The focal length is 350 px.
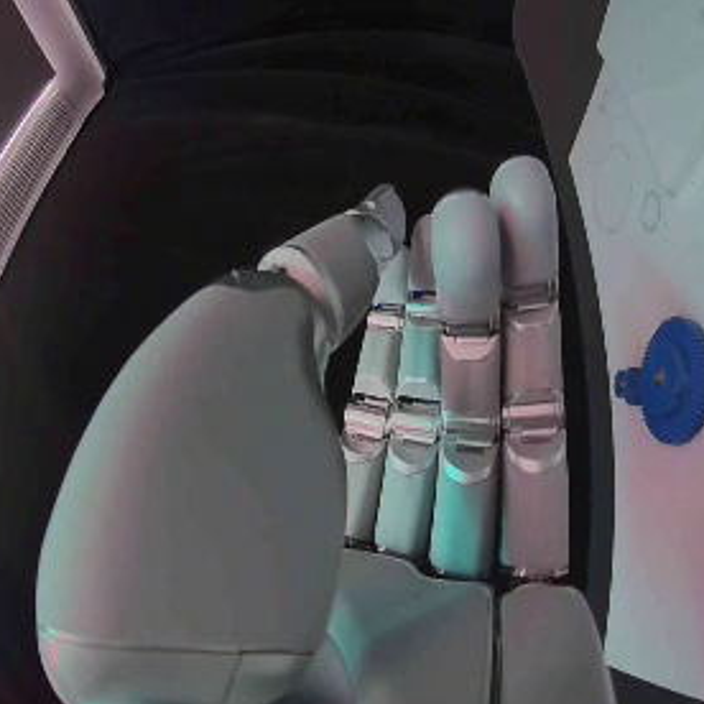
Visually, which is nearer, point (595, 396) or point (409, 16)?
point (595, 396)

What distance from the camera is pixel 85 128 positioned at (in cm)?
106.8

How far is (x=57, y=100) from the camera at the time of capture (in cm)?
98.3

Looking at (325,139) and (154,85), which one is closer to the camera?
(325,139)

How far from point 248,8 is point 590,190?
1.17m

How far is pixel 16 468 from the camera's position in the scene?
22.39 inches

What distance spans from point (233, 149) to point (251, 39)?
52.0 cm

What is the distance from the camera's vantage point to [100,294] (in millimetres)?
703

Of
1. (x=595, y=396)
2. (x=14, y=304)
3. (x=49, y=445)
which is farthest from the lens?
(x=14, y=304)

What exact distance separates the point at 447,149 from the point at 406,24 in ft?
1.42

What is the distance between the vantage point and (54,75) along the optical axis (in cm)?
95.3

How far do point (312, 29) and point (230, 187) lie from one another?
0.57 meters

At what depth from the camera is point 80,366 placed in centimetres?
64.1

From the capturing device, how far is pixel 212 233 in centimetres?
69.9

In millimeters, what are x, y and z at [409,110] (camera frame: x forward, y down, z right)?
(722, -442, 141)

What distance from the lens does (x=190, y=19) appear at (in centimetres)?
98.0

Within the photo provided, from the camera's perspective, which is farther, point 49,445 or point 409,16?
point 409,16

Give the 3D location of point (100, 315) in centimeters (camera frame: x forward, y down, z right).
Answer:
(68.1, -7.0, -59.5)

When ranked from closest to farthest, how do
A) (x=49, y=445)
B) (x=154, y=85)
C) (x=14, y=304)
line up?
(x=49, y=445) → (x=14, y=304) → (x=154, y=85)

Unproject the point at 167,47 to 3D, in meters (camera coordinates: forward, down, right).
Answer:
(1.089, -1.032, -0.744)

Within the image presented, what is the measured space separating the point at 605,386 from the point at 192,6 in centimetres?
148.5

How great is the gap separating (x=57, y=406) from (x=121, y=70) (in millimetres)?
1391

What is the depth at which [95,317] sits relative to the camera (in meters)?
0.68
